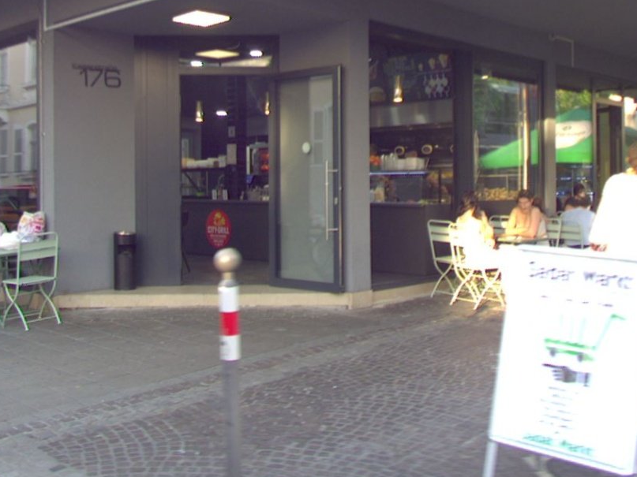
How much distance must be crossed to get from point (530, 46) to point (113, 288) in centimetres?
652

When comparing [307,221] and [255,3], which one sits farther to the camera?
[307,221]

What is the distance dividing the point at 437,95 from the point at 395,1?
9.54ft

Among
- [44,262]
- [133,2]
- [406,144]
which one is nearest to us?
[133,2]

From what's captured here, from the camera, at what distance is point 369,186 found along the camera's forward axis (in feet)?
27.5

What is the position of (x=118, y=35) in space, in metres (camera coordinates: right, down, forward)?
(-2.22, -2.18, 8.51)

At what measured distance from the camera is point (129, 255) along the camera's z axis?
874 centimetres

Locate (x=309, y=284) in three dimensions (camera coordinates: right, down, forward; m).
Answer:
(-0.10, 0.47, 8.52)

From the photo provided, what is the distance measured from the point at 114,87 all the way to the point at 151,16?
1141 mm

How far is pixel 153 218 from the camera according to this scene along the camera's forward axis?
348 inches

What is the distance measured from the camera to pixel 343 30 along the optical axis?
321 inches

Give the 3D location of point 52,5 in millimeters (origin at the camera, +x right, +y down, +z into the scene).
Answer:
(-2762, -2349, 7936)

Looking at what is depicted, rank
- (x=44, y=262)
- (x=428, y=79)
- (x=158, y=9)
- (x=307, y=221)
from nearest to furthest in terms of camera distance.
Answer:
(x=158, y=9) < (x=44, y=262) < (x=307, y=221) < (x=428, y=79)

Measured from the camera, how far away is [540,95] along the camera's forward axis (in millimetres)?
11308

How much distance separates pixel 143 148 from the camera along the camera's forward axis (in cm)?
877

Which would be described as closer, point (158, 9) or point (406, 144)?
point (158, 9)

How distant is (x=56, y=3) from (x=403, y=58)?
5.38 m

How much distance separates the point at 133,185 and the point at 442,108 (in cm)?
479

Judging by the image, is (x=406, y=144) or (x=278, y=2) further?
(x=406, y=144)

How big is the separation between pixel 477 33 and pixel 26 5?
214 inches

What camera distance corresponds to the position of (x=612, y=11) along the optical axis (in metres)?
9.92

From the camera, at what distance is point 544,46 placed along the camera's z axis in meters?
11.3

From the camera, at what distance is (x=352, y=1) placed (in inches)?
320
